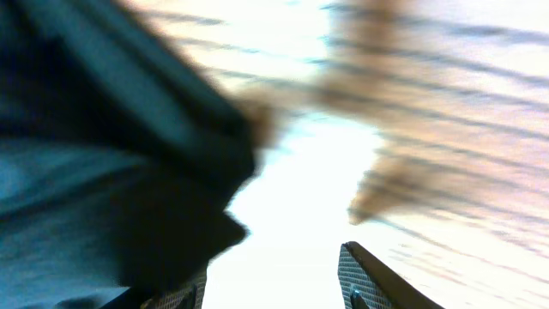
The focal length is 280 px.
- To line the hand up with the black garment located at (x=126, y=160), how far left or right, and how far up or down? Answer in m. Leave out the unit. Use signs: + is right and down.
= (-0.050, -0.029)
- By how much should the gripper move forward to bring its tips level with the black garment? Answer in m. Leave out the unit.
= 0.014
